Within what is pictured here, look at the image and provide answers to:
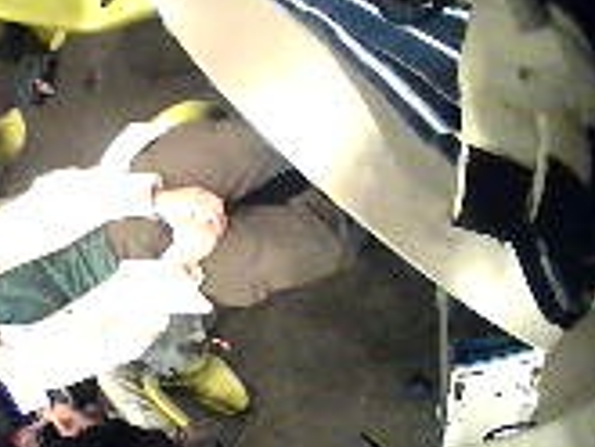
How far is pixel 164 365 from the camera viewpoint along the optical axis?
0.957 metres

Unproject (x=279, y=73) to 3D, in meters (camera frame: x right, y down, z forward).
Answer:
(-0.006, -0.124, 0.222)

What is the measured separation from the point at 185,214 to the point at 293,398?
122.7 centimetres

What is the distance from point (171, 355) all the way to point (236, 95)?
1.104m

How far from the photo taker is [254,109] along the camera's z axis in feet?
0.770

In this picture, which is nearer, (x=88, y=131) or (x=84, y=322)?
(x=84, y=322)

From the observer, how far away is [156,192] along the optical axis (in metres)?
0.491

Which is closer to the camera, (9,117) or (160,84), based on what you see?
(160,84)

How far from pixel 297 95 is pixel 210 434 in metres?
1.286

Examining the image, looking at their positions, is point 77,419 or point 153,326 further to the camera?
point 77,419

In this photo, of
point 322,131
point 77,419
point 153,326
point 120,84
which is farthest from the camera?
point 120,84

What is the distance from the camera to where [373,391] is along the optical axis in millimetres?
1147

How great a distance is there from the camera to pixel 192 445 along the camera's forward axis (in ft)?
2.798

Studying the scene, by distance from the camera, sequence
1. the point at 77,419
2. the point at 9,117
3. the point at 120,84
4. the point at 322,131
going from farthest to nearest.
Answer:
the point at 9,117
the point at 120,84
the point at 77,419
the point at 322,131

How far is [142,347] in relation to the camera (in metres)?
0.536

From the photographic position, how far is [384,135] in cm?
21.3

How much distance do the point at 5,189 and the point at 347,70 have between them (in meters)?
3.464

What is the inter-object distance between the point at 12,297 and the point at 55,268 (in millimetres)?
120

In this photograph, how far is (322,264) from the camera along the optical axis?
51.3 centimetres

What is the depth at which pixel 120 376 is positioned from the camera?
880mm

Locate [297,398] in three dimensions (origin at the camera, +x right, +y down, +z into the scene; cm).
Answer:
(6.9, 87.1, 126.4)

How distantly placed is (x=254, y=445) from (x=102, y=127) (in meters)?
2.221

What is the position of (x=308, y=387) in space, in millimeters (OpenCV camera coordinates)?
(111, 780, 1236)
